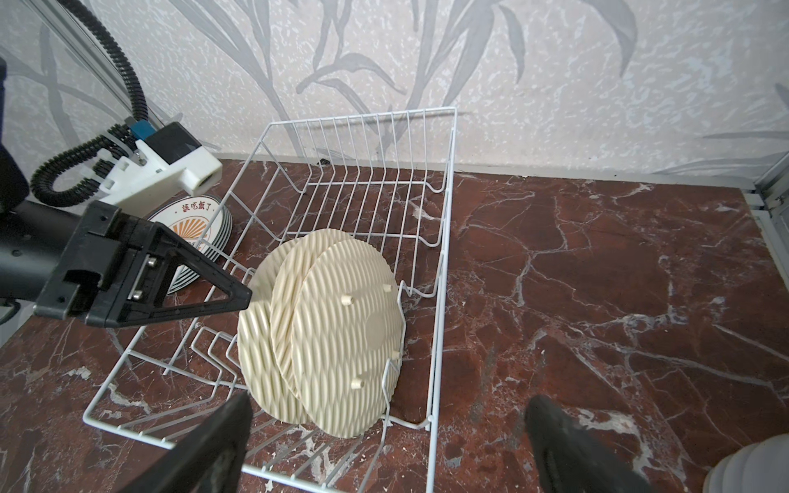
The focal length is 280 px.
> Looking down the gripper's axis, how far ahead of the tips is the ribbed cream plate at <346, 325> (centimetres)?
Something like 13.3 centimetres.
> left or right to line up w/ the ribbed cream plate at <346, 325>?
Left, I think.
